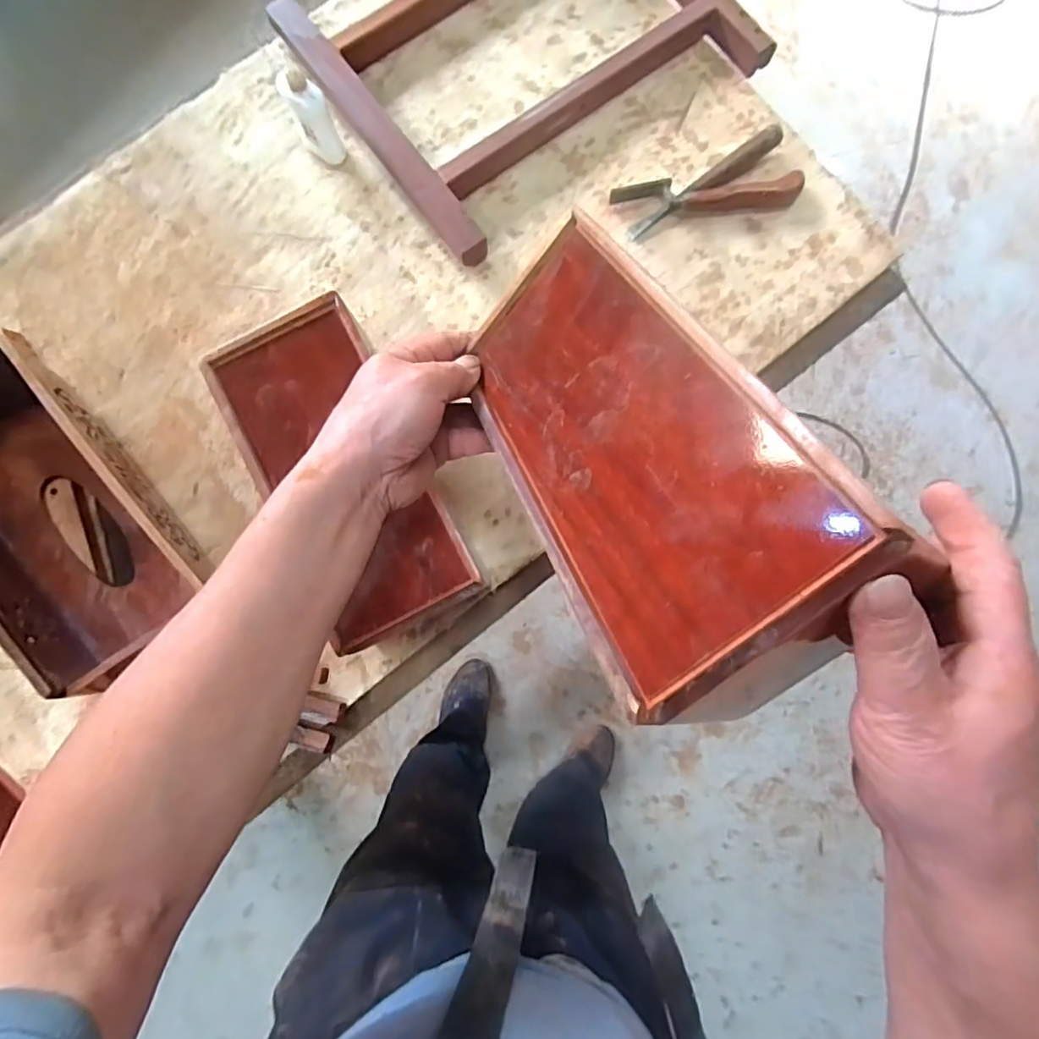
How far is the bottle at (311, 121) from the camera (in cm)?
53.2
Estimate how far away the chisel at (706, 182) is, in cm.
55.8
